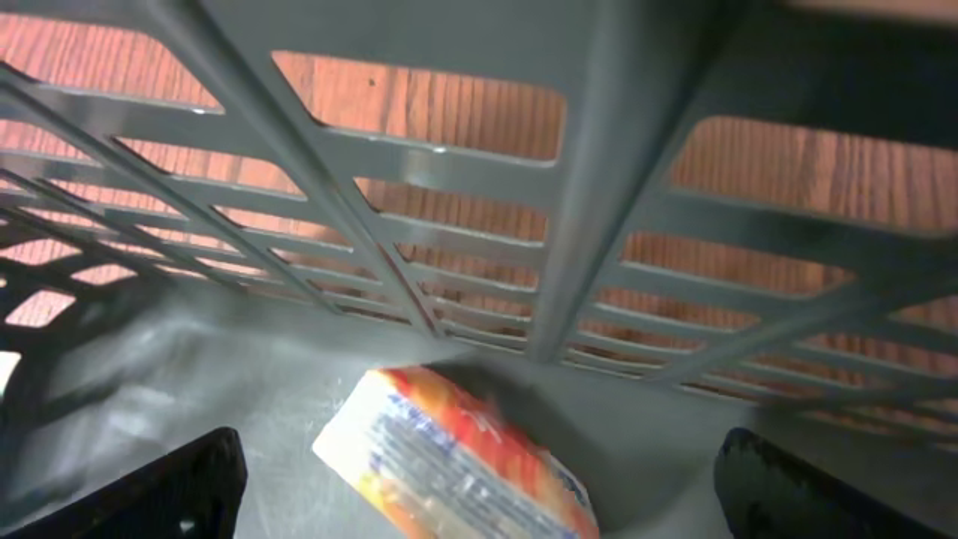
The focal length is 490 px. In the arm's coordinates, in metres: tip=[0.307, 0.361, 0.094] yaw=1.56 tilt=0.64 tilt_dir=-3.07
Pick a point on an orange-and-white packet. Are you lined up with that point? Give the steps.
Orange-and-white packet: at (449, 457)
Going straight down, the gripper lands at: (487, 422)
Offset right in the image ≈ -0.009 m
Offset up in the image ≈ -0.007 m
Image right, in the arm's axes = (cos(yaw), sin(yaw)) = (cos(1.56), sin(1.56)) = (0.011, 1.000)
Image up, in the arm's axes = (-sin(yaw), cos(yaw)) = (-1.000, 0.011)
Move = offset right × image right + offset up × image up = -0.009 × (0.011, 1.000) + (-0.007) × (-1.000, 0.011) = (0.007, -0.009) m
Goal = tip + move = (0.307, 0.361) + (0.007, -0.009) = (0.314, 0.352) m
Distance to move = √(0.007² + (-0.009)²) = 0.011 m
Lined up (within 0.02 m)? 0.011 < 0.02, so yes
